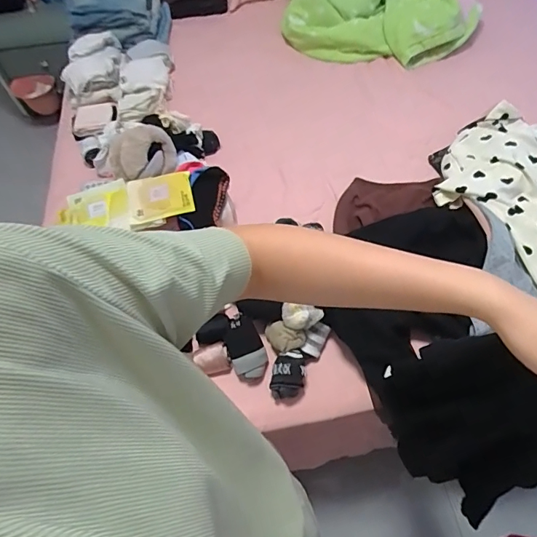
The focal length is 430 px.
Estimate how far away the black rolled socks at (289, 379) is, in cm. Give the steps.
Opposite edges: (287, 352), (287, 401)
Physical span ≈ 9.4 cm
Span in the image = 401 − 352 = 49 px
Distance from the camera = focal length × physical span / span in the image = 430 × 9.4 / 49 = 82.5 cm
